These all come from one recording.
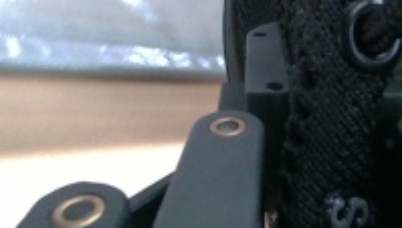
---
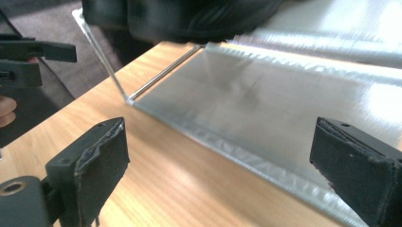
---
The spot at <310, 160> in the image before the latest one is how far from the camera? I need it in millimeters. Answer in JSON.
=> {"result_mm": 75}
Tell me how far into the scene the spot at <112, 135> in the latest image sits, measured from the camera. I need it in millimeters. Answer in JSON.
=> {"result_mm": 77}
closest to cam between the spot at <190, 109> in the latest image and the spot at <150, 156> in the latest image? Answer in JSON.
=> {"result": "spot at <150, 156> in the latest image"}
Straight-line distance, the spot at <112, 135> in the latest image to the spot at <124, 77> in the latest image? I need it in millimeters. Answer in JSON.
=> {"result_mm": 517}
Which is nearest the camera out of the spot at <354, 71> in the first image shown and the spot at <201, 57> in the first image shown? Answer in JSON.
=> {"result": "spot at <354, 71> in the first image shown"}
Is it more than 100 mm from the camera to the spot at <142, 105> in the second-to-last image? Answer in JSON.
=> {"result": true}
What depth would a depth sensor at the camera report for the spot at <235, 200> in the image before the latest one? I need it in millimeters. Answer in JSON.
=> {"result_mm": 62}
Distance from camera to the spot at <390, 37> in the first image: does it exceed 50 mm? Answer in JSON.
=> {"result": true}
